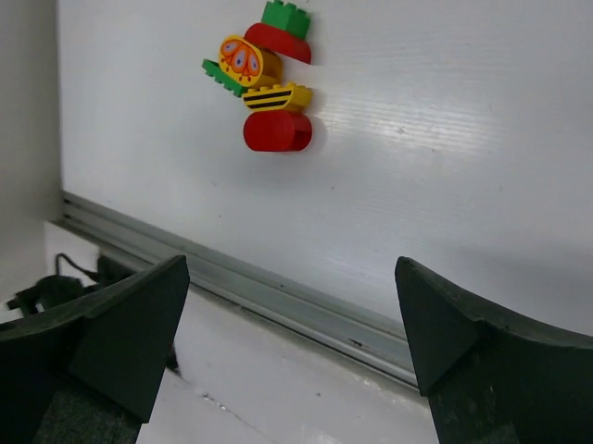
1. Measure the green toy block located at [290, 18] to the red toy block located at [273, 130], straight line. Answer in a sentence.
Measured point to point, the green toy block located at [290, 18] and the red toy block located at [273, 130] are 10.0 cm apart.
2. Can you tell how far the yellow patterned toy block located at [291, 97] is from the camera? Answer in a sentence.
Looking through the camera, the yellow patterned toy block located at [291, 97] is about 33.0 cm away.
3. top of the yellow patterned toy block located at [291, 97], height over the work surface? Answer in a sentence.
The top of the yellow patterned toy block located at [291, 97] is 3.1 cm above the work surface.
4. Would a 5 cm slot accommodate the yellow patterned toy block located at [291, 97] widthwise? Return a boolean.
True
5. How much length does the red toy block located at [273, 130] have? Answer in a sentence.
Based on the photo, the length of the red toy block located at [273, 130] is estimated at 6.8 cm.
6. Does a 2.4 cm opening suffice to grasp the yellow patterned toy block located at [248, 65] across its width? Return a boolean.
False
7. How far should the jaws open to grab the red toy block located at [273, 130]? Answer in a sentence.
The red toy block located at [273, 130] has a width of 3.8 cm.
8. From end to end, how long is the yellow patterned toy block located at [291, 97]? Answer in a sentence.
Measured along its longest side, the yellow patterned toy block located at [291, 97] is about 6.9 cm.
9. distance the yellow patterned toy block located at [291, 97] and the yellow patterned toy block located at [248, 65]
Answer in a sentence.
A straight line from the yellow patterned toy block located at [291, 97] to the yellow patterned toy block located at [248, 65] would be 6.2 cm long.
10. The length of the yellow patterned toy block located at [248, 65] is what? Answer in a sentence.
The longest side of the yellow patterned toy block located at [248, 65] is approximately 7.1 cm.
